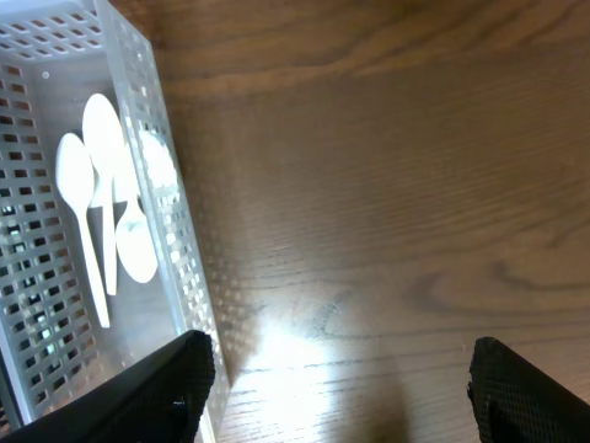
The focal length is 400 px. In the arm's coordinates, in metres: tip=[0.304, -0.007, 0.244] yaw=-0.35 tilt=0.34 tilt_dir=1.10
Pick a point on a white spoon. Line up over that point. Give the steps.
White spoon: pixel (74, 164)
Spot straight below the gripper: (327, 233)
Error right in the image: about -0.210 m
Error up in the image: about 0.057 m
Image right, in the arm's axes = (cos(yaw), sin(yaw)) = (cos(-0.35), sin(-0.35)) = (0.939, -0.343)
Image up, in the arm's axes = (-sin(yaw), cos(yaw)) = (0.343, 0.939)
Move = error right * image right + error up * image up = -0.210 * (0.939, -0.343) + 0.057 * (0.343, 0.939) = (-0.178, 0.126) m
Goal = tip + move = (0.304, -0.007) + (-0.178, 0.126) = (0.126, 0.119) m
Length of the move = sqrt((-0.178)^2 + 0.126^2) = 0.218 m
Lined up before the move (within 0.02 m)? 0.218 >= 0.02, so no
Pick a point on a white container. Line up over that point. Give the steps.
White container: pixel (43, 53)
Spot straight below the gripper: (327, 233)
Error right in the image: about -0.225 m
Error up in the image: about 0.143 m
Image right, in the arm's axes = (cos(yaw), sin(yaw)) = (cos(-0.35), sin(-0.35)) = (0.939, -0.343)
Image up, in the arm's axes = (-sin(yaw), cos(yaw)) = (0.343, 0.939)
Move = error right * image right + error up * image up = -0.225 * (0.939, -0.343) + 0.143 * (0.343, 0.939) = (-0.162, 0.211) m
Goal = tip + move = (0.304, -0.007) + (-0.162, 0.211) = (0.142, 0.204) m
Length of the move = sqrt((-0.162)^2 + 0.211^2) = 0.266 m
Lined up before the move (within 0.02 m)? 0.266 >= 0.02, so no
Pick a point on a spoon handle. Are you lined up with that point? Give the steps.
Spoon handle: pixel (92, 271)
Spot straight below the gripper: (327, 233)
Error right in the image: about -0.203 m
Error up in the image: about -0.034 m
Image right, in the arm's axes = (cos(yaw), sin(yaw)) = (cos(-0.35), sin(-0.35)) = (0.939, -0.343)
Image up, in the arm's axes = (-sin(yaw), cos(yaw)) = (0.343, 0.939)
Move = error right * image right + error up * image up = -0.203 * (0.939, -0.343) + (-0.034) * (0.343, 0.939) = (-0.202, 0.038) m
Goal = tip + move = (0.304, -0.007) + (-0.202, 0.038) = (0.102, 0.031) m
Length of the move = sqrt((-0.202)^2 + 0.038^2) = 0.206 m
Lined up (within 0.02 m)? 0.206 >= 0.02, so no
